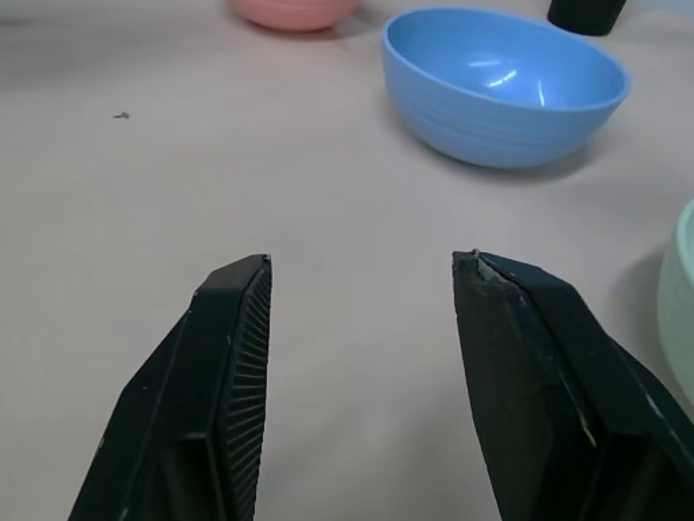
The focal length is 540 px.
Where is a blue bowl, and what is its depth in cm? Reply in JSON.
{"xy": [503, 83], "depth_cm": 33.4}
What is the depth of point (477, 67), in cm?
33.2
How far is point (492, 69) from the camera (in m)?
0.33
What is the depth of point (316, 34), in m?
0.41
